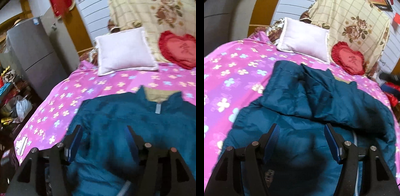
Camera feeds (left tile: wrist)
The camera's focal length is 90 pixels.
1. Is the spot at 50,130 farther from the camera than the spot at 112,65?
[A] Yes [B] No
B
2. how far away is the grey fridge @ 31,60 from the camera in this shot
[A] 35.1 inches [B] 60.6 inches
A
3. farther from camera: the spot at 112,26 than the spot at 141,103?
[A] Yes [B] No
A
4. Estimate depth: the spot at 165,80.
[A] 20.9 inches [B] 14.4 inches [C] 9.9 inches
B
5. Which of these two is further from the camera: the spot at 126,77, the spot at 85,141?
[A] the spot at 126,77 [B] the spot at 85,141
A
